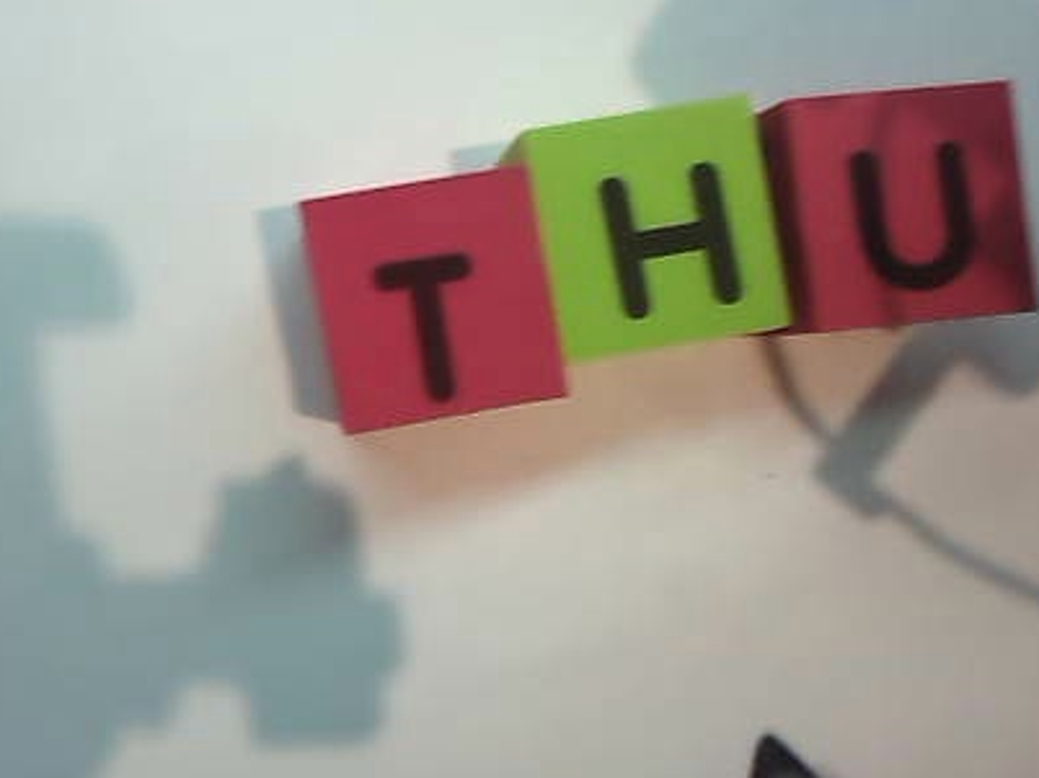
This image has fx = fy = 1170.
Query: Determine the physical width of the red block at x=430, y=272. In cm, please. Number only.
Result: 4.8
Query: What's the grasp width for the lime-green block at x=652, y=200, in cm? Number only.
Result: 4.9
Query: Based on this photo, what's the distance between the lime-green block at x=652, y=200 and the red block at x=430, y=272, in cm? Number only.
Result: 5.0
